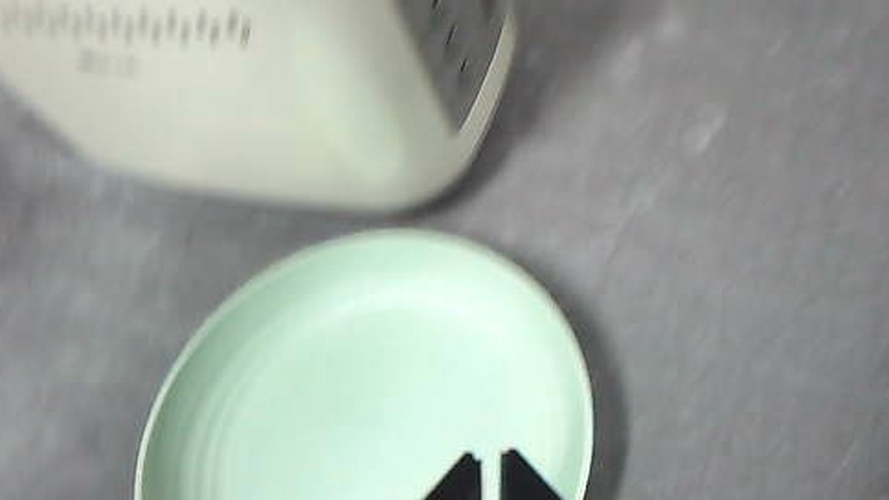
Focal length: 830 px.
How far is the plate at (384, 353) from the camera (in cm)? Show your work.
Physical span ≈ 19.8 cm
Edges: (137, 471), (591, 421)
Span in the image = √((591 - 137)² + (471 - 421)²) = 457 px
Depth = focal length × physical span / span in the image = 830 × 19.8 / 457 = 36.0 cm
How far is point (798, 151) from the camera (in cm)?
39.4
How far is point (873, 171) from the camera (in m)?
0.38
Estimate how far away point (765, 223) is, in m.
0.38
